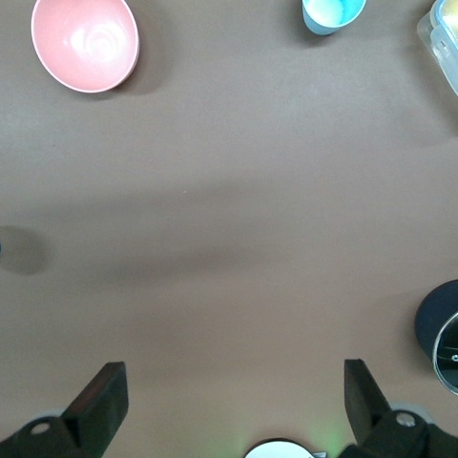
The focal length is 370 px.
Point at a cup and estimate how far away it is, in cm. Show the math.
Location: (326, 16)
Endpoints: (303, 17), (356, 17)
Span in the image = 356 − 303 = 53 px
Physical span ≈ 6.8 cm
Distance from the camera = focal length × physical span / span in the image = 370 × 6.8 / 53 = 47.5 cm
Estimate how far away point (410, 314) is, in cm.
62.0
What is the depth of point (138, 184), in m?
0.567
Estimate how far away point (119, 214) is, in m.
0.580
